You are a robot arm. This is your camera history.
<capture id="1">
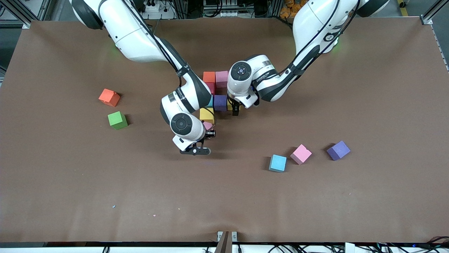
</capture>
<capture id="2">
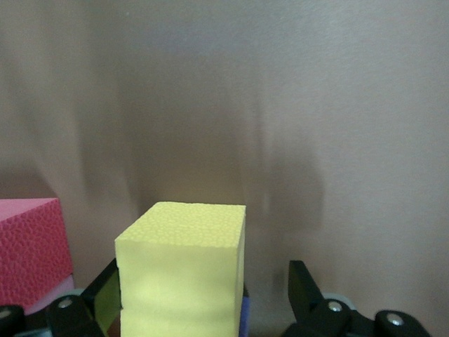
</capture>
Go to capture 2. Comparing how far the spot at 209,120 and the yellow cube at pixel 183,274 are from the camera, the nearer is the yellow cube at pixel 183,274.
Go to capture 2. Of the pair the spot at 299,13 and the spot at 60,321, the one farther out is the spot at 299,13.
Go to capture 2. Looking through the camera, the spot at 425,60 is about 147 mm away.
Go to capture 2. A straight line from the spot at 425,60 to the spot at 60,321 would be 208 mm long.
